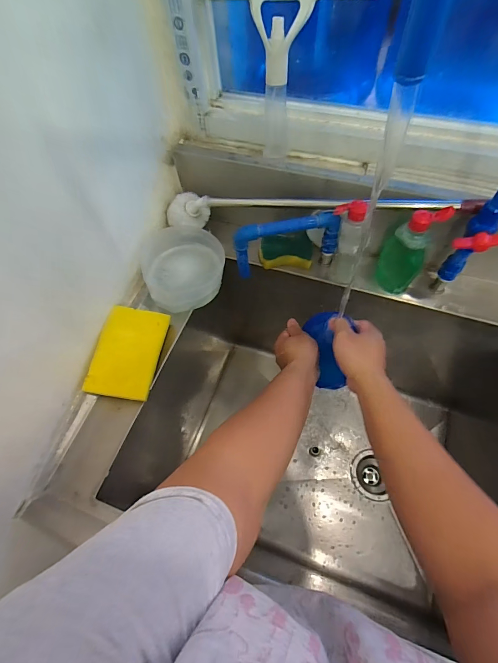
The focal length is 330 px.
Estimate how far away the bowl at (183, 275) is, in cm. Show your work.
Edges: (182, 227), (182, 313)
True size ≈ 16.0 cm
Size in the image = 313 − 227 = 86 px
Distance from the camera = focal length × true size / size in the image = 330 × 16.0 / 86 = 61.4 cm
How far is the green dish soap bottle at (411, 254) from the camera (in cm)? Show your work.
Edges: (445, 207), (393, 295)
True size ≈ 16.5 cm
Size in the image = √((445 − 393)² + (295 − 207)²) = 102 px
Distance from the camera = focal length × true size / size in the image = 330 × 16.5 / 102 = 53.4 cm
